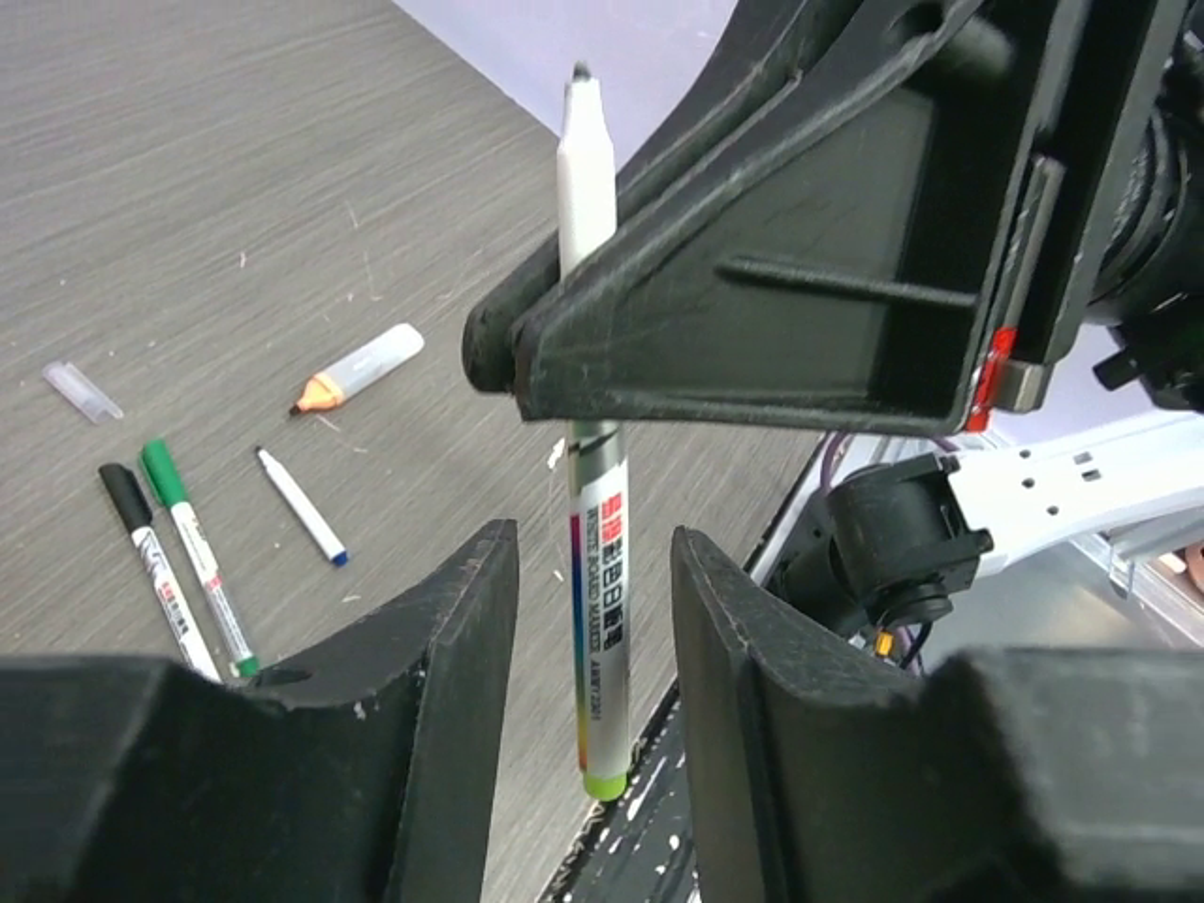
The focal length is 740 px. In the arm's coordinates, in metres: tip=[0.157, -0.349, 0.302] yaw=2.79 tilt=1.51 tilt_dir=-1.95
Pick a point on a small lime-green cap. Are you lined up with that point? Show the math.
Small lime-green cap: at (157, 459)
Spot straight below the gripper: (591, 538)
Error right in the image ≈ -0.149 m
Error up in the image ≈ 0.153 m
Image right, in the arm's axes = (cos(yaw), sin(yaw)) = (cos(2.79), sin(2.79)) = (-0.939, 0.344)
Image up, in the arm's axes = (-sin(yaw), cos(yaw)) = (-0.344, -0.939)
Move = error right × image right + error up × image up = -0.149 × (-0.939, 0.344) + 0.153 × (-0.344, -0.939) = (0.087, -0.195) m
Target = tip + move = (0.157, -0.349) + (0.087, -0.195) = (0.244, -0.544) m
Length of the move = √(0.087² + (-0.195)²) = 0.214 m
Lined up (within 0.02 m)? 0.214 ≥ 0.02, so no
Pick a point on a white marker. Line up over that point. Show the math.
White marker: at (273, 469)
Spot straight below the gripper: (591, 538)
Error right in the image ≈ -0.091 m
Error up in the image ≈ 0.165 m
Image right, in the arm's axes = (cos(yaw), sin(yaw)) = (cos(2.79), sin(2.79)) = (-0.939, 0.344)
Image up, in the arm's axes = (-sin(yaw), cos(yaw)) = (-0.344, -0.939)
Move = error right × image right + error up × image up = -0.091 × (-0.939, 0.344) + 0.165 × (-0.344, -0.939) = (0.029, -0.186) m
Target = tip + move = (0.157, -0.349) + (0.029, -0.186) = (0.186, -0.535) m
Length of the move = √(0.029² + (-0.186)²) = 0.188 m
Lined up to begin with (within 0.02 m)? 0.188 ≥ 0.02, so no
